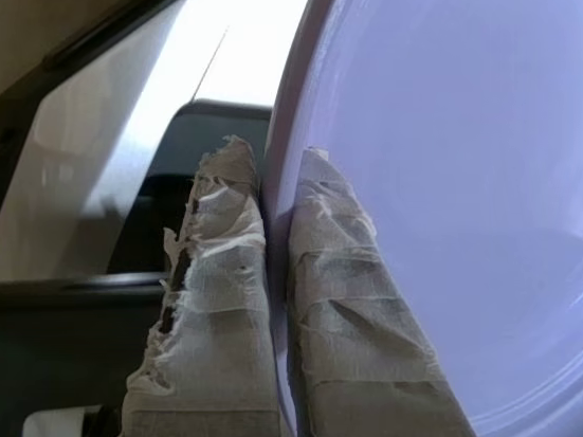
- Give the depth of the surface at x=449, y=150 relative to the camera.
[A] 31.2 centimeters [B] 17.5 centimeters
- [B]
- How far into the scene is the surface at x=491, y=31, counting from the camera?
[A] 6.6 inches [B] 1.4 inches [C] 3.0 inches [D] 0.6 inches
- [A]
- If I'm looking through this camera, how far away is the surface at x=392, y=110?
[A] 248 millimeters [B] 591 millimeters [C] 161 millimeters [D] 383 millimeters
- [C]
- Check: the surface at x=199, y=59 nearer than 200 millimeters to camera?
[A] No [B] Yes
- [A]
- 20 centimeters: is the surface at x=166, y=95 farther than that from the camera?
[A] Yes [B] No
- [A]
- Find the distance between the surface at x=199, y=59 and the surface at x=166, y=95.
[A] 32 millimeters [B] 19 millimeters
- [A]
